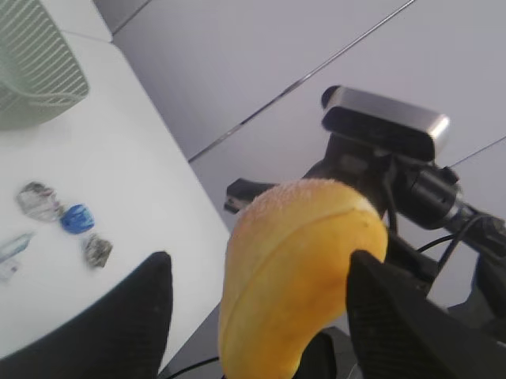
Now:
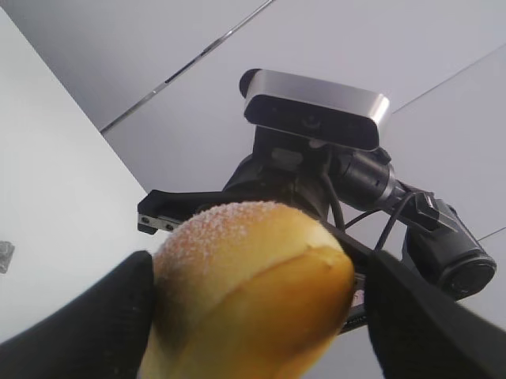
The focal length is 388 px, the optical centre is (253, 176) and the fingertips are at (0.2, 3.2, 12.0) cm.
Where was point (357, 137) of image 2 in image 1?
[416, 149]
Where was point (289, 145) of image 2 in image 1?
[357, 153]
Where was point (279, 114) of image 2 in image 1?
[351, 124]
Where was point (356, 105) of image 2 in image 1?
[417, 121]
